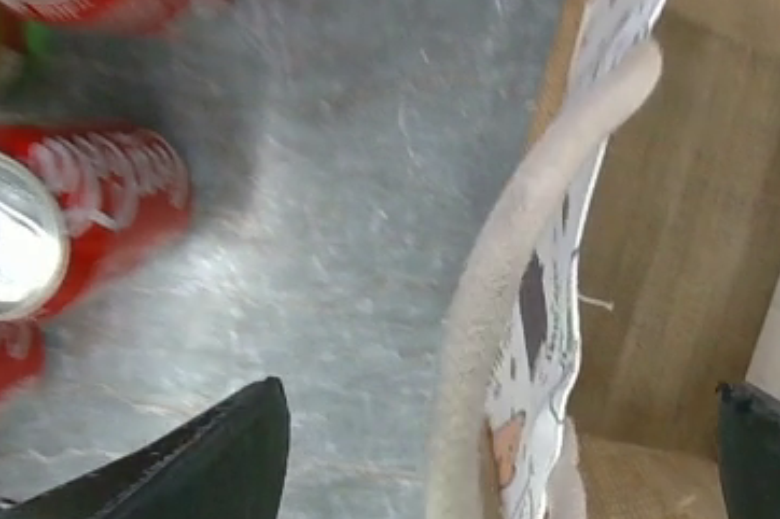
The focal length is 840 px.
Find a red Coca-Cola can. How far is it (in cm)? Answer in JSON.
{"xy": [5, 218], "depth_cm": 25.3}
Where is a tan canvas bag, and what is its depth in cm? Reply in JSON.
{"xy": [753, 97], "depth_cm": 36.7}
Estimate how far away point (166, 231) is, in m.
0.332
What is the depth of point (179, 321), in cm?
38.0
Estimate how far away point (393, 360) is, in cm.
39.0
